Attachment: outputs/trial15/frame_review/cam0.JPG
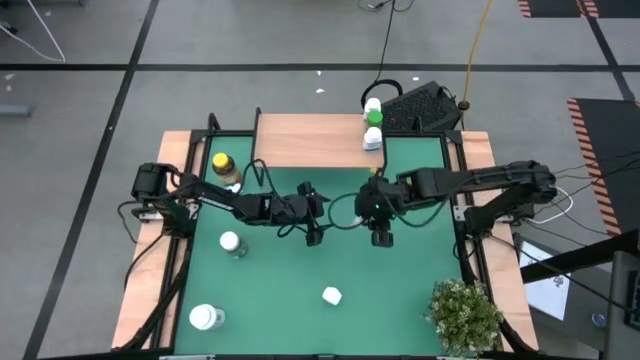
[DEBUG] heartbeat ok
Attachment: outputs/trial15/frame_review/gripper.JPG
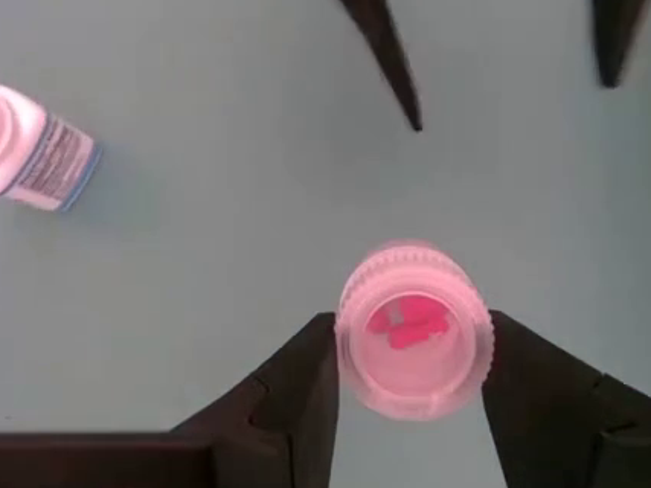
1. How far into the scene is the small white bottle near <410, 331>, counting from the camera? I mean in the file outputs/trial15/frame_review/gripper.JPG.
0.099 m
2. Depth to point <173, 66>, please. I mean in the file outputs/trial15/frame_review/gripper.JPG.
0.306 m
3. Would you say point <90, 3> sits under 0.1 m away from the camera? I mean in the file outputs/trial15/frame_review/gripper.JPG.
No
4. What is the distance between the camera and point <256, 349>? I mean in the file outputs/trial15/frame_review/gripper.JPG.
0.286 m
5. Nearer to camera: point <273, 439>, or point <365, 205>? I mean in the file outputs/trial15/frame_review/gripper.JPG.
Point <273, 439>
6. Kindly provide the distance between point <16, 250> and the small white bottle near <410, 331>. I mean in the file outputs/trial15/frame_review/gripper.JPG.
0.282 m
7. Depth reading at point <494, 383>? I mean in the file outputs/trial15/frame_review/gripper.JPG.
0.093 m
